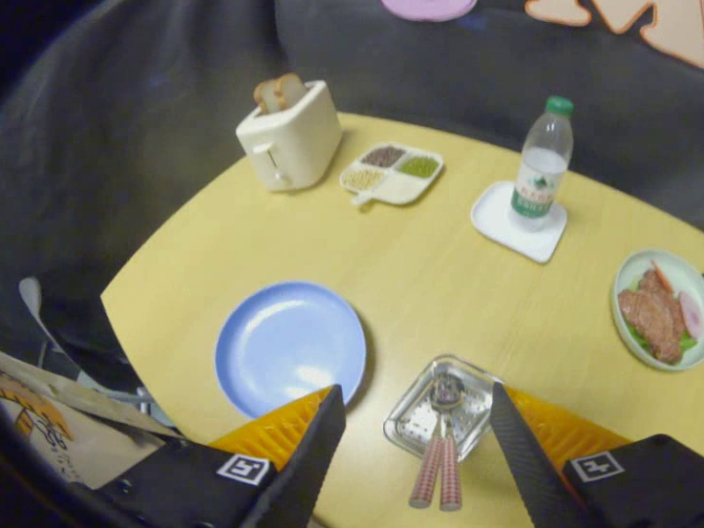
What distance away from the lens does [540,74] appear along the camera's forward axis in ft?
1.252

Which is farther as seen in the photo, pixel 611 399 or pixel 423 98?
pixel 423 98

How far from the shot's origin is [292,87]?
502mm

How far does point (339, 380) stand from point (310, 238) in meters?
0.262

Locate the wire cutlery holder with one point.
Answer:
(445, 407)

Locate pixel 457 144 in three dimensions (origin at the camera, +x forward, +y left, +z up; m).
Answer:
(0.578, -0.205, 0.287)

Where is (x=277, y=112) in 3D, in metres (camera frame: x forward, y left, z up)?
(0.512, 0.156, 0.319)

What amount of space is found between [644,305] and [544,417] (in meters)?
0.323

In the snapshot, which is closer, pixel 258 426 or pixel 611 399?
pixel 258 426

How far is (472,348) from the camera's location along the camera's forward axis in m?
0.332

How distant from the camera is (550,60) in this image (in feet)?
1.124

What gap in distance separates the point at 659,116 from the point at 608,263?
32.1cm

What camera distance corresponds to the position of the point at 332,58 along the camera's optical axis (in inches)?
26.49

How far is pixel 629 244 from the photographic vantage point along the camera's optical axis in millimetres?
341

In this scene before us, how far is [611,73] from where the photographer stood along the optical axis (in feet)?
0.905

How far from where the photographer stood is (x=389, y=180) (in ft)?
1.717

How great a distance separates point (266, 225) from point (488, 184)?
1.316 feet

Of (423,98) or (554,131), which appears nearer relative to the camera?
(554,131)
